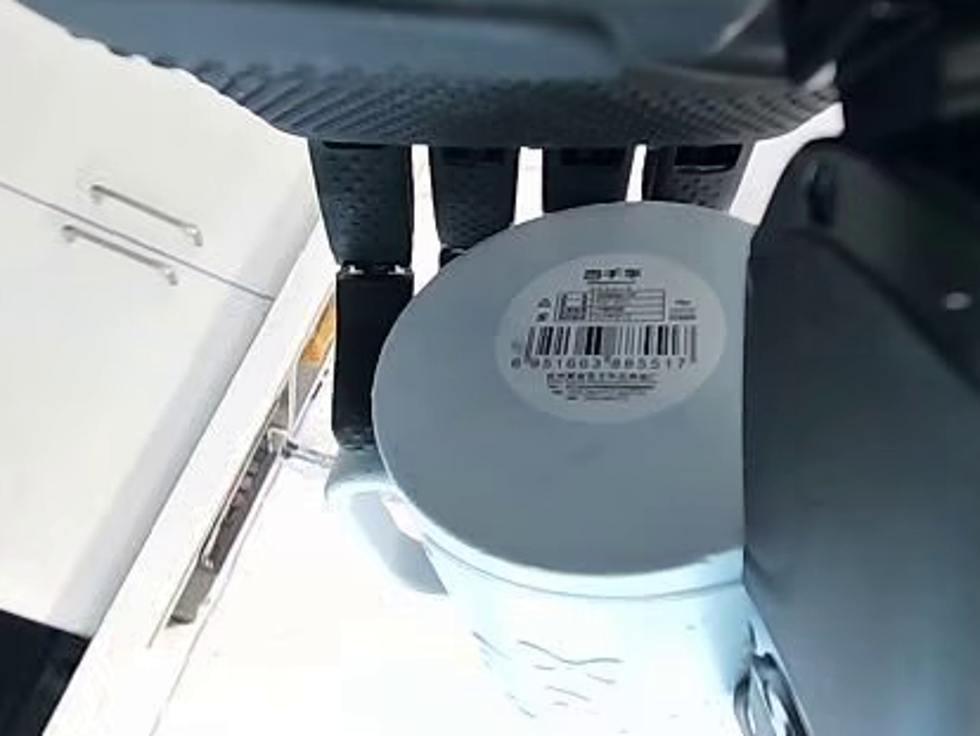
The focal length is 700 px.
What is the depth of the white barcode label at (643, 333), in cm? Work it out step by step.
Real span ~ 2.9 cm
Endpoints: (501, 354), (726, 322)
Span in pixels = sqrt((726 - 501)**2 + (354 - 322)**2) = 227 px
Distance = focal length * real span / span in pixels = 700 * 2.9 / 227 = 8.9 cm
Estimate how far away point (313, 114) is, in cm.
8.3
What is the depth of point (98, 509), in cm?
72.7
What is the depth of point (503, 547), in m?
0.077
